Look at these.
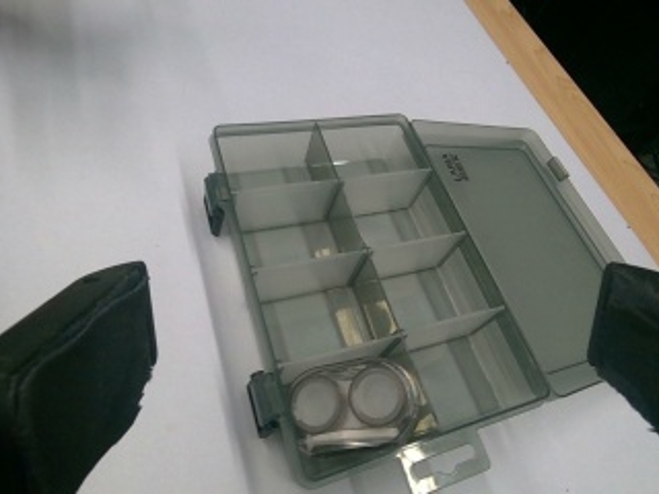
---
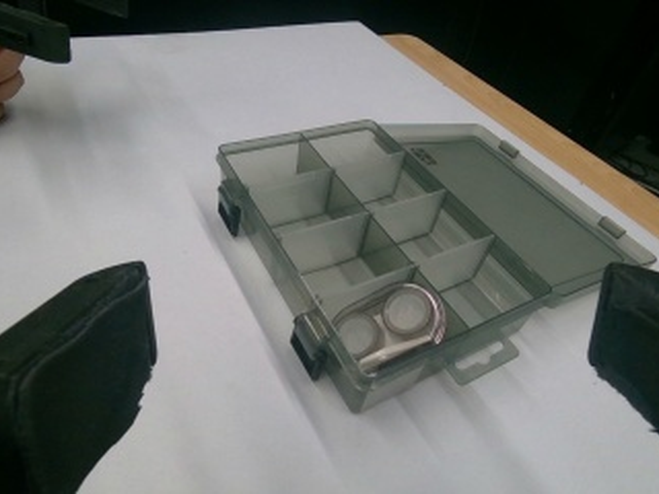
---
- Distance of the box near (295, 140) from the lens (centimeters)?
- Around 33.5 cm.
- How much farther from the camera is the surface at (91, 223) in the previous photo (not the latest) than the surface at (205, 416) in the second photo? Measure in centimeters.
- 3.8 cm.
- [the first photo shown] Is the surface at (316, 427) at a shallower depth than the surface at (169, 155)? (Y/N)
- Y.
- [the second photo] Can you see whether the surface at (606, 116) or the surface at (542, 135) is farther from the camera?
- The surface at (606, 116).
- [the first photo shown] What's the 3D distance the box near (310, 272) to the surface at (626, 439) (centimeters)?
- Around 21.5 cm.
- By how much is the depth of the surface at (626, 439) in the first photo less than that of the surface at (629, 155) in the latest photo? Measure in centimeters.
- 154.5 cm.
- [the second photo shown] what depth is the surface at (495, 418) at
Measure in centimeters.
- Around 23.9 cm.
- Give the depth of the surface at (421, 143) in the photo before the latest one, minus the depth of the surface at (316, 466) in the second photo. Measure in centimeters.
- 8.6 cm.
